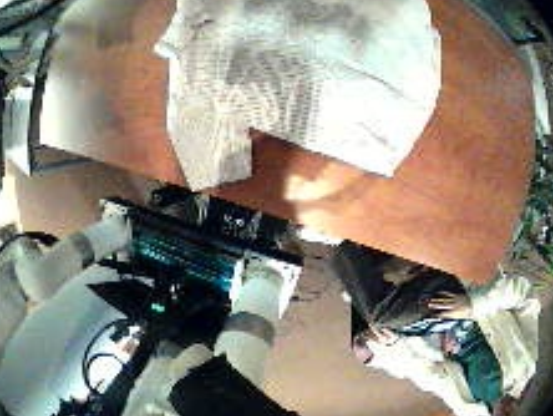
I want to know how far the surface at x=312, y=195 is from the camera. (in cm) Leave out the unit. 29.5
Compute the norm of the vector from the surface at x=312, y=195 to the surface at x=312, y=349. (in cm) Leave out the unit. 176.1
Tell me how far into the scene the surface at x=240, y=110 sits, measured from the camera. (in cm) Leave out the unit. 25.5
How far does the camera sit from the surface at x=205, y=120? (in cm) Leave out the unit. 26.1
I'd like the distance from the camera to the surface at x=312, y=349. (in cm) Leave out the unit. 144.3
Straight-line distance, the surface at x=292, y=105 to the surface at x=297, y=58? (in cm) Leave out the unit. 7.1
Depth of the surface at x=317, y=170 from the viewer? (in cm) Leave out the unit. 28.3
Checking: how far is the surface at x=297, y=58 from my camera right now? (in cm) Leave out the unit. 22.2
